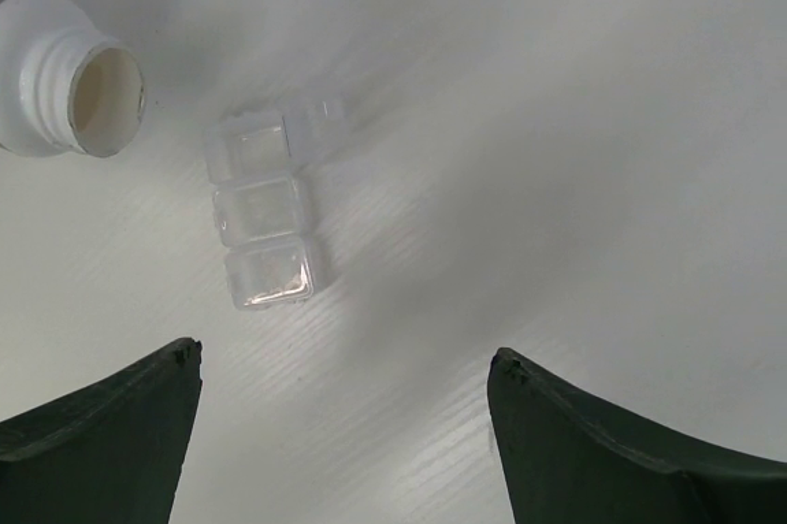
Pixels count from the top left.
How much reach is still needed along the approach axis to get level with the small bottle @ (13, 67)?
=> about 6.0 cm
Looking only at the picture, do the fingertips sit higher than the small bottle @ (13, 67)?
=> no
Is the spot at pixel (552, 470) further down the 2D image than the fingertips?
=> yes
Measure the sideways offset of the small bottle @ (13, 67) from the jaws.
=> 9.1 cm to the left
